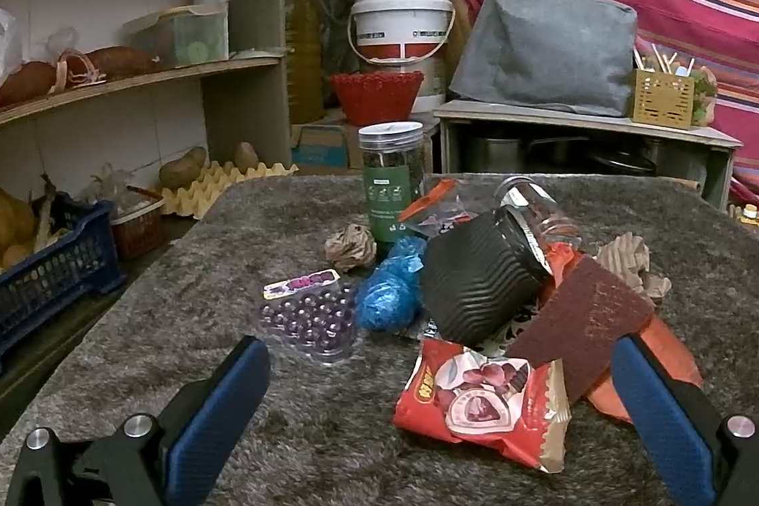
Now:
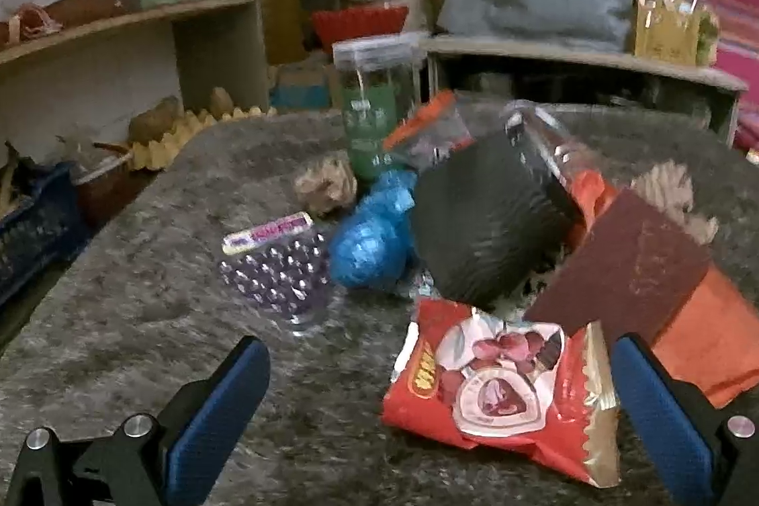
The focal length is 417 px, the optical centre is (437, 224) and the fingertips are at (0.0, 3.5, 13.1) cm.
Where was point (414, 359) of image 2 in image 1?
[418, 377]
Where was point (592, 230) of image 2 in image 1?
[558, 289]
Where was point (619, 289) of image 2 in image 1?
[577, 334]
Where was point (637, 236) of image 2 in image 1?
[592, 294]
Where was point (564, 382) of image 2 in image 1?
[529, 400]
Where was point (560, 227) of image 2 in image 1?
[534, 287]
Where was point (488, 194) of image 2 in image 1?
[479, 260]
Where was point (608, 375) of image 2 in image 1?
[564, 398]
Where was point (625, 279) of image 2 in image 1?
[582, 327]
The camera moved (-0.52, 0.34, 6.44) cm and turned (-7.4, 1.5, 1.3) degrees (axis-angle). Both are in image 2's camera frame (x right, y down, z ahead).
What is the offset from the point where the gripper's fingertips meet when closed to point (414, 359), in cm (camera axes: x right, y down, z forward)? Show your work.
Same point in image 1: (418, 377)
Lens distortion: too large to triangulate
Estimated depth ≈ 13.5 cm
Right of the camera ≈ -0.8 cm
Down from the camera ≈ 4.6 cm
From the fingertips = (right, down, depth) - fingertips = (-0.8, 4.6, 13.5) - (0.0, 3.5, 13.1) = (-0.8, 1.1, 0.4) cm
Between the fingers? maybe
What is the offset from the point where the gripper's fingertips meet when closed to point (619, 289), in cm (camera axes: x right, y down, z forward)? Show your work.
Same point in image 1: (577, 334)
Lens distortion: small
Corrected for the turn = (577, 334) rotated by (7.4, -1.5, -1.3) degrees = (563, 274)
Shift in x = 563 - 619 = -56 px
Pixels from centre = 563 - 437 = 126 px
Depth = (focal length · move right - pixels from centre · move ahead) / shift = (417 · (-0.52) - 126 · 6.44) / (-56) = (-216.84 - 811.44) / (-56) = -1028.28 / (-56) = 18.4 cm
Right of the camera ≈ 8.7 cm
Down from the camera ≈ 3.1 cm
From the fingertips = (right, down, depth) - fingertips = (8.7, 3.1, 18.4) - (0.0, 3.5, 13.1) = (8.7, -0.4, 5.3) cm
Between the fingers? no
